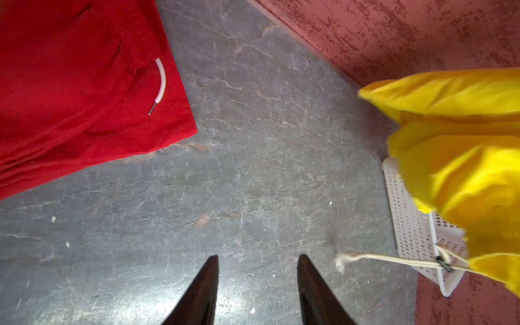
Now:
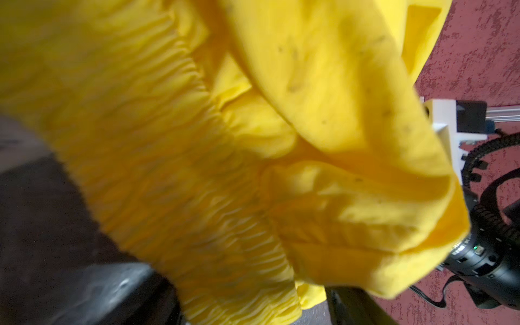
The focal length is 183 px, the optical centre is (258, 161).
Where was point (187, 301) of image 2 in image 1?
moved
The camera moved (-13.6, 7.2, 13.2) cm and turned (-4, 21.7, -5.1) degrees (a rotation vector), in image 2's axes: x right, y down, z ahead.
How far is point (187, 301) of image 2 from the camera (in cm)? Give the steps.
Match in image 1: it moved, so can't triangulate
Depth by eye ≈ 6.7 cm
